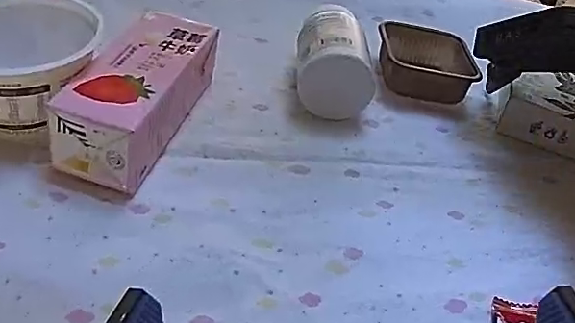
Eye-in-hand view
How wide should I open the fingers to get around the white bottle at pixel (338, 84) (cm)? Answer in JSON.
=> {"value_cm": 4.3}
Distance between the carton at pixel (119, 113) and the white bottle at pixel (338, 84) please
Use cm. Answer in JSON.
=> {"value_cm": 13.9}
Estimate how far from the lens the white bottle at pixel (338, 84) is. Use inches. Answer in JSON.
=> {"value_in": 13.9}
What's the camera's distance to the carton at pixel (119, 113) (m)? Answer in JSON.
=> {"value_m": 0.260}
